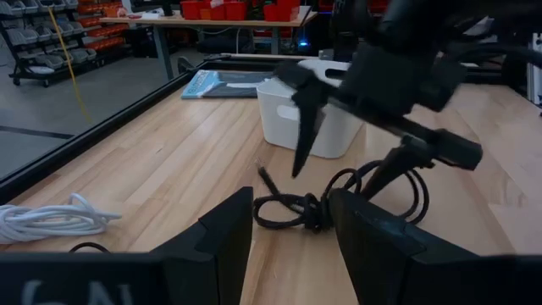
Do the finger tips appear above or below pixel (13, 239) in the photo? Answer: above
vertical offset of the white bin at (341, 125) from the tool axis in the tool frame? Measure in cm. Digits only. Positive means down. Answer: 3.0
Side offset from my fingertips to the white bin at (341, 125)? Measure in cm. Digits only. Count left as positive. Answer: -7.8
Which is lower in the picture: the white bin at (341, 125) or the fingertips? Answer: the fingertips
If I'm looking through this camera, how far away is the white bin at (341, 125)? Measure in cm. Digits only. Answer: 35.7
